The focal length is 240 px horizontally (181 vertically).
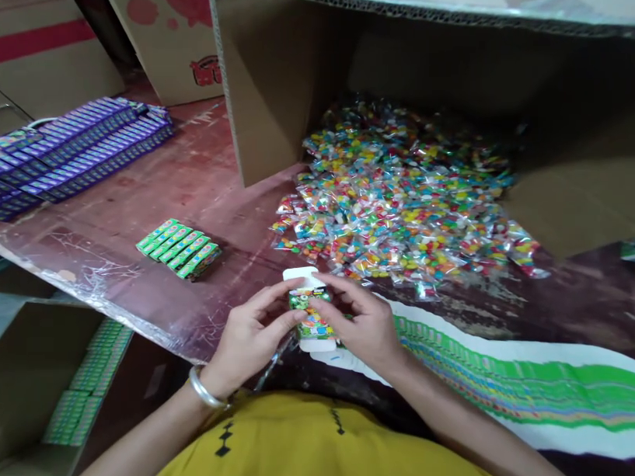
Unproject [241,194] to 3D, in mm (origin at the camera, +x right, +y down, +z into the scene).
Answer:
(-165, -125, 504)

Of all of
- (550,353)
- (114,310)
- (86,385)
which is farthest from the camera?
(86,385)

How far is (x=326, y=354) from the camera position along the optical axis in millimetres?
357

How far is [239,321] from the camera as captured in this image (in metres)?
0.25

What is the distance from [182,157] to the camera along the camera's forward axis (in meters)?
0.54

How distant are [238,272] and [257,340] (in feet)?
0.63

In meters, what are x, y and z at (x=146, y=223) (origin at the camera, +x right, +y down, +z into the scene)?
(-0.336, -0.038, 0.433)

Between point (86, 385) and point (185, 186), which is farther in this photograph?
point (86, 385)

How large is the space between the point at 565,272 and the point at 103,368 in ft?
4.47

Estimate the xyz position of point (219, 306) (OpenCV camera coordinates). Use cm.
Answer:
(-15.8, 14.4, 37.4)

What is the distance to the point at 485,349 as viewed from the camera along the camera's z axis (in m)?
0.38

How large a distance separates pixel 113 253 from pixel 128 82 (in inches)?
31.02

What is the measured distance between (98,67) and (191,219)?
69.8 cm

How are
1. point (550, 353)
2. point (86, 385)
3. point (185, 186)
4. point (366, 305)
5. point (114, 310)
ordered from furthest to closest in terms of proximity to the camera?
point (86, 385)
point (185, 186)
point (550, 353)
point (114, 310)
point (366, 305)

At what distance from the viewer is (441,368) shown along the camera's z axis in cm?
36.6

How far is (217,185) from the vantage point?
50.8cm

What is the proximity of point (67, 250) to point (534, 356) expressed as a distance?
762 millimetres

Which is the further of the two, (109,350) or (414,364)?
(109,350)

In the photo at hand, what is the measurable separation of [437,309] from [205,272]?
0.39m

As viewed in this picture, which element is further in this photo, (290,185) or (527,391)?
(290,185)

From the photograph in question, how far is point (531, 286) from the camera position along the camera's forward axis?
1.594 feet

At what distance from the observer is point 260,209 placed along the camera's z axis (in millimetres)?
489

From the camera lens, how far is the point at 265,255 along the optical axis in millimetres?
435
